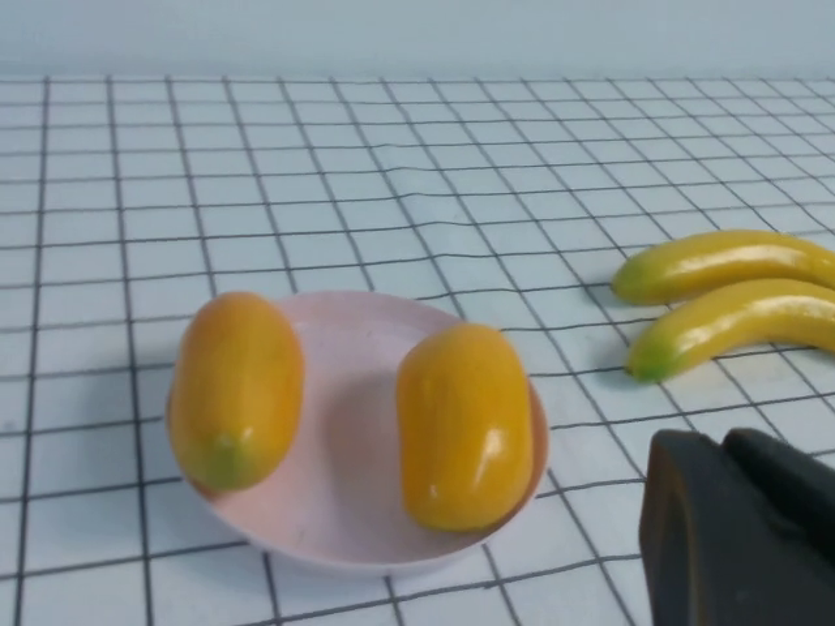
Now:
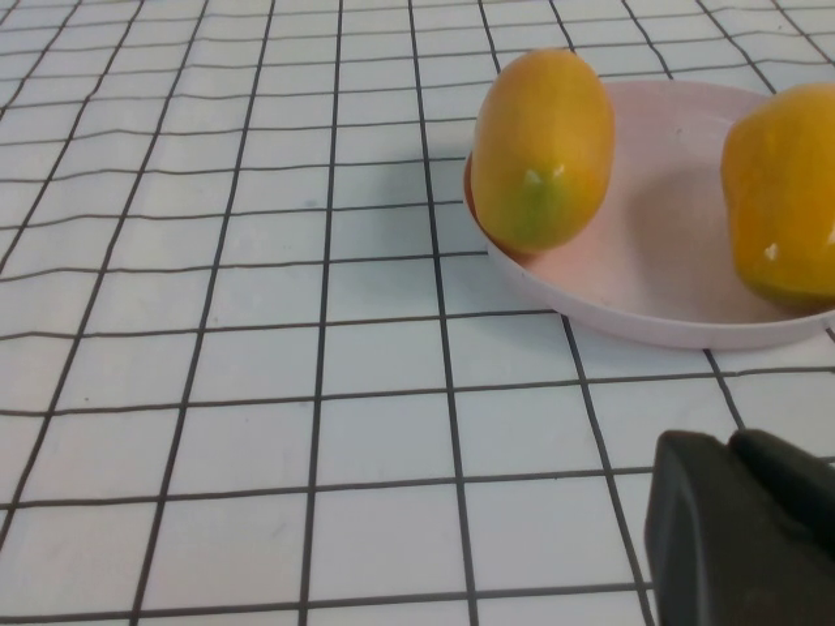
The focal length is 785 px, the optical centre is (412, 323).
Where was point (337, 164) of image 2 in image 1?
[38, 377]
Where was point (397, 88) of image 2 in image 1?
[103, 279]
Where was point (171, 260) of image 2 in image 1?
out of view
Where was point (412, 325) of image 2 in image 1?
[115, 569]
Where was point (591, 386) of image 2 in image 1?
[286, 623]
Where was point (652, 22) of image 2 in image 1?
[350, 207]
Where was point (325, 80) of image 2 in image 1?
[24, 268]
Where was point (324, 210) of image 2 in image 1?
[22, 434]
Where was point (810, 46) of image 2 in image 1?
[480, 237]
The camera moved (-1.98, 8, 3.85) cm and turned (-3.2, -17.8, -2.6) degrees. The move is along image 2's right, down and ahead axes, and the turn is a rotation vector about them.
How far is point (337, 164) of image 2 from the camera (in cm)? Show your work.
Same point in image 1: (38, 377)
Lens distortion: small
With the camera's turn undone = (38, 377) rotated by (3.2, 17.8, 2.6) degrees = (306, 320)
Shift in y = 320 - 164 = 156 px
Pixels from centre = 320 - 323 = -3 px
Depth = (focal length * move down - pixels from centre * move ahead) / shift = (785 * 8 - (-3) * 3.85) / 156 = (6280 - (-11.55)) / 156 = 6291.55 / 156 = 40.3 cm
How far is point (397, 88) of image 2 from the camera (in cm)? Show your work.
Same point in image 1: (103, 279)
Lens distortion: small
With the camera's turn undone = (103, 279) rotated by (3.2, 17.8, 2.6) degrees = (364, 231)
Shift in y = 231 - 88 = 143 px
Pixels from centre = 231 - 323 = -92 px
Depth = (focal length * move down - pixels from centre * move ahead) / shift = (785 * 8 - (-92) * 3.85) / 143 = (6280 - (-354.2)) / 143 = 6634.2 / 143 = 46.4 cm
